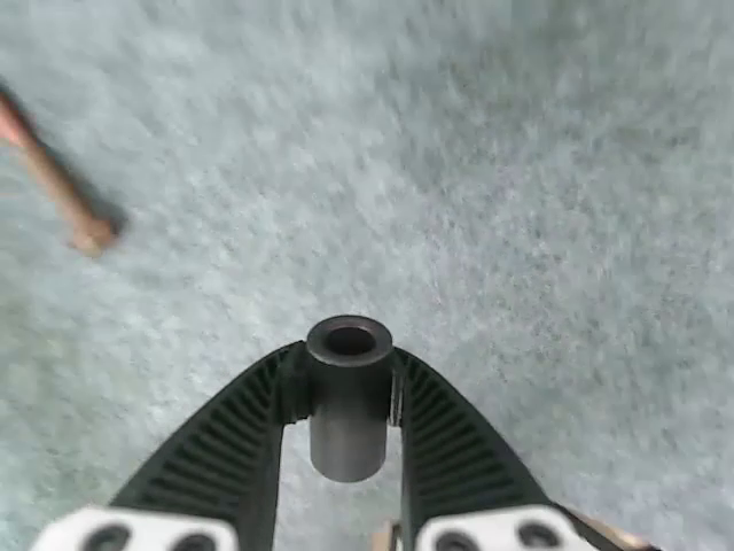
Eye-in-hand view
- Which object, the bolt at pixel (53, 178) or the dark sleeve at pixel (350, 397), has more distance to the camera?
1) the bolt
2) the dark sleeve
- 1
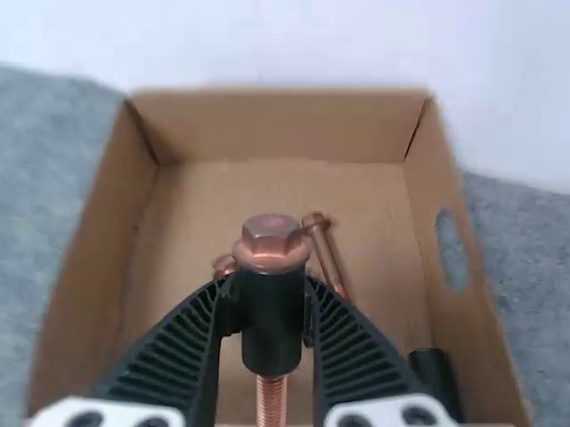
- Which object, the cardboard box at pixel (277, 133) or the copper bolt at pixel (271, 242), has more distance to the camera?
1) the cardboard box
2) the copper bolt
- 1
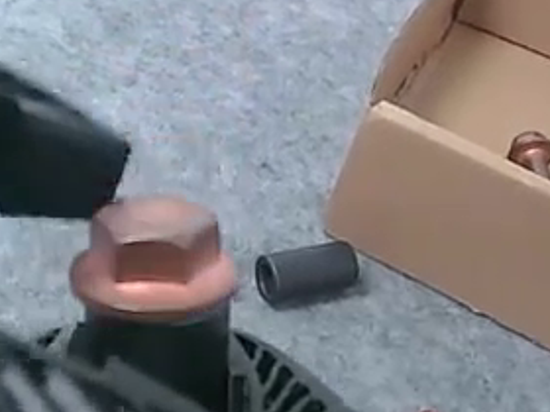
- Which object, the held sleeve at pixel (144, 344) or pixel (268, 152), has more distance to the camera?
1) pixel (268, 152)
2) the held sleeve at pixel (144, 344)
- 1
